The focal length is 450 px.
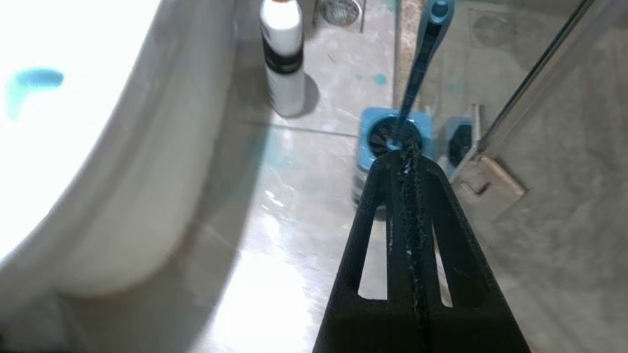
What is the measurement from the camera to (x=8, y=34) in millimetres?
533

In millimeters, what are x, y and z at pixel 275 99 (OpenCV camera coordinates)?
(-63, -133, 790)

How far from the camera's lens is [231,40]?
0.866 m

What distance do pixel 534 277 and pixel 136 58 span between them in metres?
0.610

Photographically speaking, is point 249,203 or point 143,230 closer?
point 143,230

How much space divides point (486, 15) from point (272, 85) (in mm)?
472

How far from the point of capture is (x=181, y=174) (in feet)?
2.239

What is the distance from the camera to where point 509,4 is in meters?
0.869

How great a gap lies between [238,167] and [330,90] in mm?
226

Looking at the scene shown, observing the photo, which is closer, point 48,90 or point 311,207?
point 48,90

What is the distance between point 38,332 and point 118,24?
0.511 meters

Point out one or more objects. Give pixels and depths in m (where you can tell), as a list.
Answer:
- glass shower door (561, 55)
- brush (428, 42)
- bowl (120, 147): 0.388 m

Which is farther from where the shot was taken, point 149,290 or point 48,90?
point 149,290

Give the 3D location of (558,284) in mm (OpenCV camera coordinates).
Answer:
(376, 165, 641)

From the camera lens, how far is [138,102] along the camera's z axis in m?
0.397

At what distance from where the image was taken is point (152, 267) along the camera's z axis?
27.41 inches

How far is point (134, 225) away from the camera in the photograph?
571mm

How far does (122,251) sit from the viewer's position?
0.575 metres
